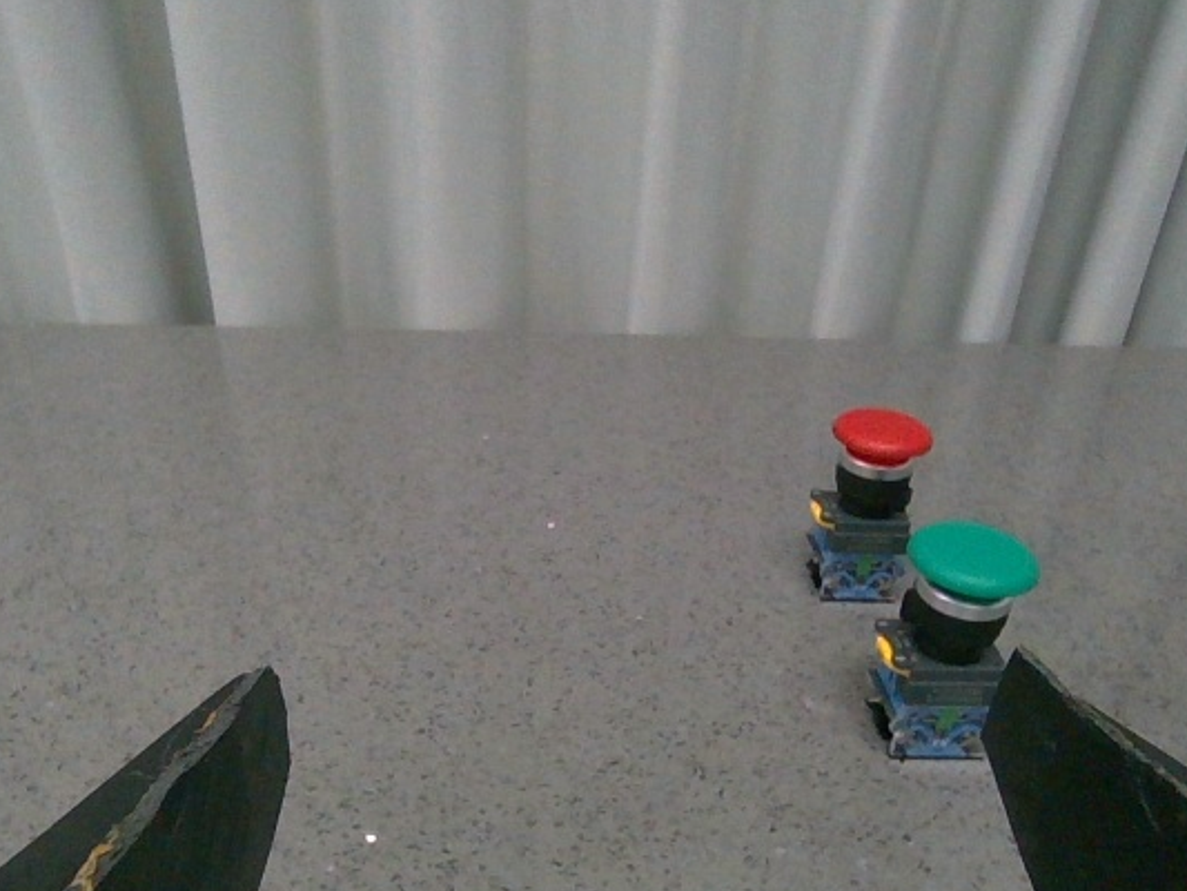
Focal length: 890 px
Q: How wide should I open the fingers to get around the green button? Measure in millimetres. Answer in a sentence.
A: For the green button, the width is 36 mm.
